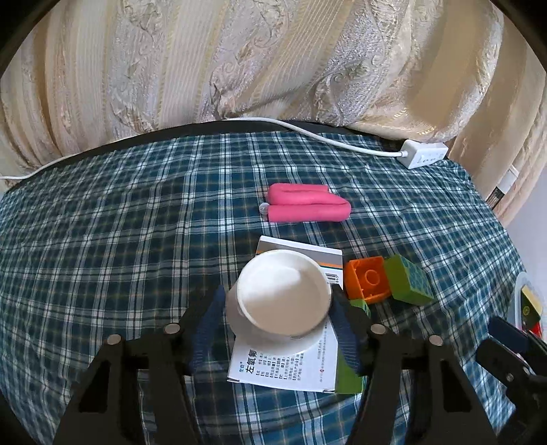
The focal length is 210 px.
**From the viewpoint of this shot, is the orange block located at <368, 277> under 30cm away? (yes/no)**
Yes.

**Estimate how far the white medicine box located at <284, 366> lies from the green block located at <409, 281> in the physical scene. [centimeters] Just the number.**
9.5

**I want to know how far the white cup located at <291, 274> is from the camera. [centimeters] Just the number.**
11.5

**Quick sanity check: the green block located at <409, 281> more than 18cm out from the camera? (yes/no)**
No.

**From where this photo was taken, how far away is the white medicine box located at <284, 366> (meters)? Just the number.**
0.098

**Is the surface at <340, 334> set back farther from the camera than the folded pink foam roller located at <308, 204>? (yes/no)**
No.

